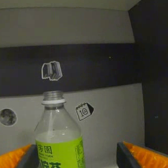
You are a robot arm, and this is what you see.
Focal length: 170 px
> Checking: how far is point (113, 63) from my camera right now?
38.6 cm
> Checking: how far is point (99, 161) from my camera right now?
37.1 cm
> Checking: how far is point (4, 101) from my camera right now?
31.4 cm
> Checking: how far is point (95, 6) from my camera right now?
37.3 cm
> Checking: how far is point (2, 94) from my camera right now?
31.2 cm
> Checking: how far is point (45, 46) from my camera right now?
34.0 cm
